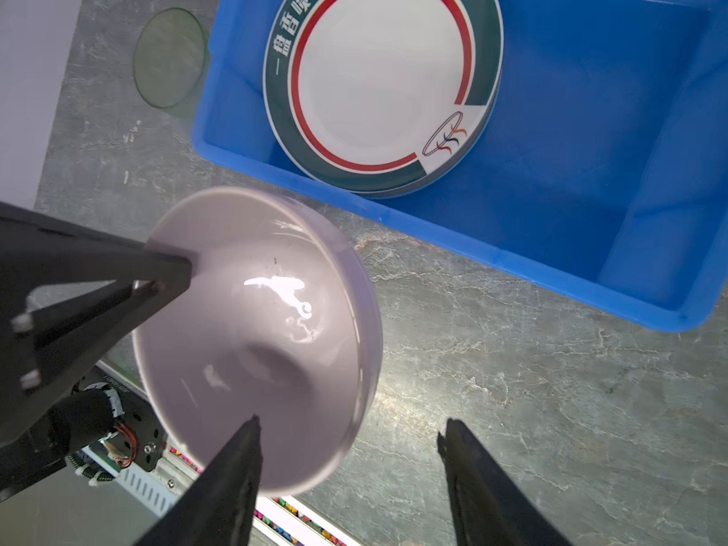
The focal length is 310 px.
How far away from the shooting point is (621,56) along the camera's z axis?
0.253 meters

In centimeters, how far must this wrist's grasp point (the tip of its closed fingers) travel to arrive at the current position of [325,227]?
6.6

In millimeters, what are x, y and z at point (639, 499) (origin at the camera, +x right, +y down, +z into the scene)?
(226, 175, 268)

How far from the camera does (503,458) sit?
0.292 m

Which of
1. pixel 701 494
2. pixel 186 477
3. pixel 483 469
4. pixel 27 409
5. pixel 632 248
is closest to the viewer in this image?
pixel 483 469

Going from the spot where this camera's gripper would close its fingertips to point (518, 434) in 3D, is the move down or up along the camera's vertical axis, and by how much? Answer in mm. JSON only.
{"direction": "down", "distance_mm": 89}

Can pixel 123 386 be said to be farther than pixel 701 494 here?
Yes

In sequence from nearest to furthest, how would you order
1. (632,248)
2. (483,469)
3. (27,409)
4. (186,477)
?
(483,469) < (27,409) < (632,248) < (186,477)

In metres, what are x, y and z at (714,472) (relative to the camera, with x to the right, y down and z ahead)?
(0.273, 0.146, 0.255)

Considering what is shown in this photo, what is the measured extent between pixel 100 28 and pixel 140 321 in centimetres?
50.8

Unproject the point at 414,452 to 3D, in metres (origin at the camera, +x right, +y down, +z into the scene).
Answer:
(0.050, 0.166, 0.312)

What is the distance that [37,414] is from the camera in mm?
99

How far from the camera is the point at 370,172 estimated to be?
0.263m

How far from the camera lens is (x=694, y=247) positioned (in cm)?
18.0

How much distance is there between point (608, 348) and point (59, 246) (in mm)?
354

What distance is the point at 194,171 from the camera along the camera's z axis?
36.8cm

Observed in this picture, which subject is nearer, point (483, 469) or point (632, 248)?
point (483, 469)

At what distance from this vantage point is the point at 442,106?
25.2 centimetres

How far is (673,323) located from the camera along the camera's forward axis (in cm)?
17.5

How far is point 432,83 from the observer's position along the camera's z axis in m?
0.255

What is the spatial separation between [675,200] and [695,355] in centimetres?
12.9

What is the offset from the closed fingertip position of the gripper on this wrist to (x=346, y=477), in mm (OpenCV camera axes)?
(-15, 155, 236)

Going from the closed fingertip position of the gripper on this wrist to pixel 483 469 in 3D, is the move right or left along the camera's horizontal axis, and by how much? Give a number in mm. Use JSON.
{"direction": "right", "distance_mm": 32}

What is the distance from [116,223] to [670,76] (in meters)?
0.606

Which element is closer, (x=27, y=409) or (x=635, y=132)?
(x=27, y=409)

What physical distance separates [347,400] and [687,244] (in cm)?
21.3

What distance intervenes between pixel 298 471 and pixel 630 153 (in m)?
0.320
